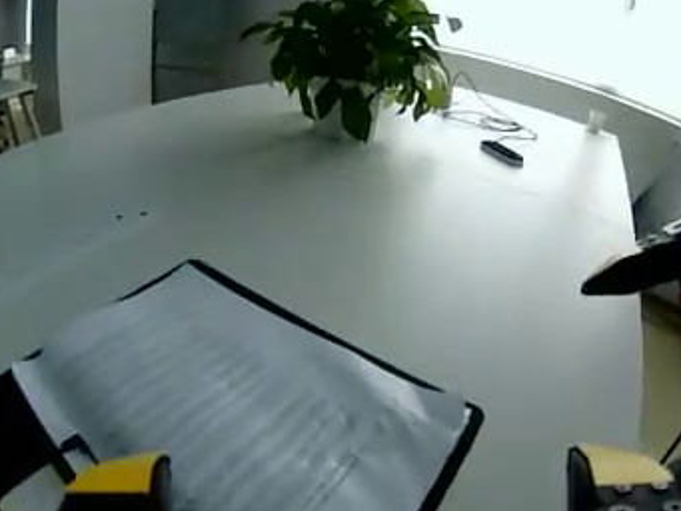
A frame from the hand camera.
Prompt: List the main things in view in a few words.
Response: potted plant, papers, black device, cable, table

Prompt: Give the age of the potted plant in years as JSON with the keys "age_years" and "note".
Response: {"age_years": null, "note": "The plant's age can't be told from a photo."}

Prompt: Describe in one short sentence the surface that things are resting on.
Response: Things are resting on a large, smooth white tabletop.

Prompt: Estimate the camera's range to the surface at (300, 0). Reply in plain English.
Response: 95.7 in from the camera.

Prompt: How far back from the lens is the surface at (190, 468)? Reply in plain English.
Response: That's 8.7 in.

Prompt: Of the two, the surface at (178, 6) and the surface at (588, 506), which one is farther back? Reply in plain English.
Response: I'd go with the surface at (178, 6).

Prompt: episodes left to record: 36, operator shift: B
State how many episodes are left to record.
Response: 36 episodes

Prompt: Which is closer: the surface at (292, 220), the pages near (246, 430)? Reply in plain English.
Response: Looks like the pages near (246, 430).

